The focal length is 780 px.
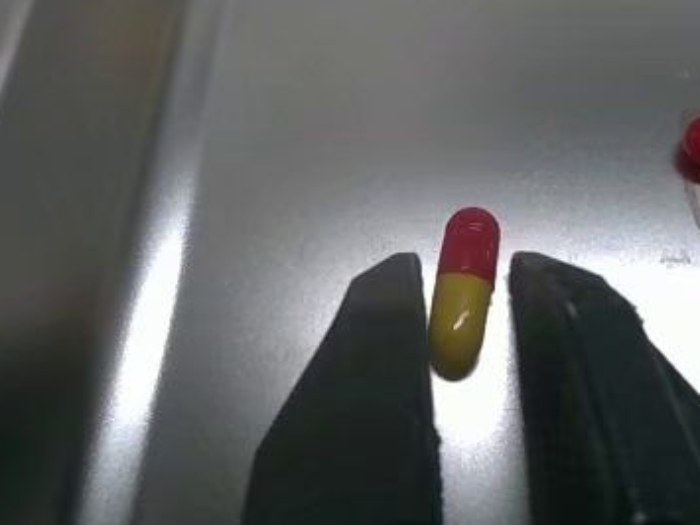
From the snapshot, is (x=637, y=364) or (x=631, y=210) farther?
(x=631, y=210)

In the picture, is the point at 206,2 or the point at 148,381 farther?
the point at 206,2

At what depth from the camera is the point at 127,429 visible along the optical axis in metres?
0.099

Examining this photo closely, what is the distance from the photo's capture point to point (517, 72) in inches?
4.67

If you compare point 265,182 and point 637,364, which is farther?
point 265,182

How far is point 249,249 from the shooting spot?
10.9 cm

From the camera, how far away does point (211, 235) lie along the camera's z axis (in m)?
0.110

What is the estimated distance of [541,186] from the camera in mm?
110

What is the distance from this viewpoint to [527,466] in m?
0.093

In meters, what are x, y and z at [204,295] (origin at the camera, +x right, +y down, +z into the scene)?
(-0.019, 0.004, 0.106)

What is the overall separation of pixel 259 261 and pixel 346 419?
44 millimetres

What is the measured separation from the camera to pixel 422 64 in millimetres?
121

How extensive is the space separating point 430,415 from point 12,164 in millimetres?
61

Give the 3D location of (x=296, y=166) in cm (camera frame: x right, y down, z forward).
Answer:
(-0.8, -1.4, 11.4)

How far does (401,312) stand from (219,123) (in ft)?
0.176

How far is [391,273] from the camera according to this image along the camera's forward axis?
9.0cm

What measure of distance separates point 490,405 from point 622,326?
0.99 inches

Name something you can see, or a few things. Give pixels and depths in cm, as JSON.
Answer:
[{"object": "red-yellow capsule", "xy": [460, 291], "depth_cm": 9.9}]
